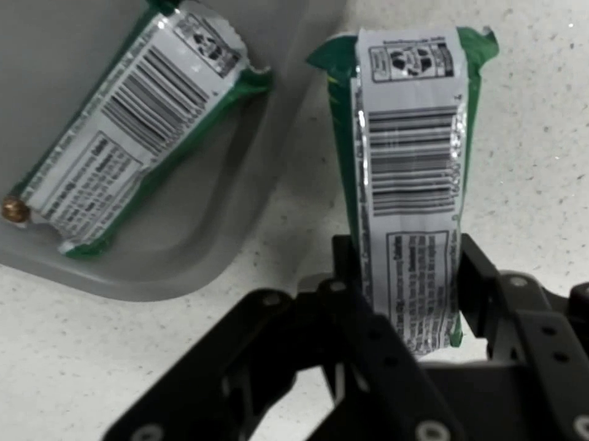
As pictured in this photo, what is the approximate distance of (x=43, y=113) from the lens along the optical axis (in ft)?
0.64

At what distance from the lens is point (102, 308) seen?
0.25m

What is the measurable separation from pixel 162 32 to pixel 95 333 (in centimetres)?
18.1

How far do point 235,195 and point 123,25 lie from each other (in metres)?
0.08

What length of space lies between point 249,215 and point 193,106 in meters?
0.05

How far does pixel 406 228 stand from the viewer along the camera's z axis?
13.6 cm

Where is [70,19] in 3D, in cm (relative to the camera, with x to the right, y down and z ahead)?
(-8.4, -7.6, 17.4)

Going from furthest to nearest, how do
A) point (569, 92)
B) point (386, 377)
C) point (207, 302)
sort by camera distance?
point (207, 302) → point (569, 92) → point (386, 377)

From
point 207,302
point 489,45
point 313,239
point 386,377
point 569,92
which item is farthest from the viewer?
point 207,302

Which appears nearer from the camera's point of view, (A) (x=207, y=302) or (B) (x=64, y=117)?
(B) (x=64, y=117)

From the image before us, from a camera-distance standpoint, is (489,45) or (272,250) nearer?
(489,45)

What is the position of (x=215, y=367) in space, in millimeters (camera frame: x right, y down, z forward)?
(-16, 31, 95)

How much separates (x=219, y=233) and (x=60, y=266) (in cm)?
8.1

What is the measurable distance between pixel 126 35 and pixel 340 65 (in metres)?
0.10

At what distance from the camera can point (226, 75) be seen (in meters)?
0.16

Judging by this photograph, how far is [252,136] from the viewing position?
0.18 metres

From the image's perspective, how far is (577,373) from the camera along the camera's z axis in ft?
0.26

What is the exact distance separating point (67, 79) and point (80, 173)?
0.135 feet

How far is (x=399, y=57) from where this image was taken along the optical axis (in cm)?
11.9

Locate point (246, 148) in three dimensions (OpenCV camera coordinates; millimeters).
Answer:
(-19, -30, 184)

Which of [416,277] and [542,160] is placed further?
[542,160]

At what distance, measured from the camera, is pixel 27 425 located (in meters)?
0.31

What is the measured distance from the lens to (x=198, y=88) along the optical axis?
0.521 feet
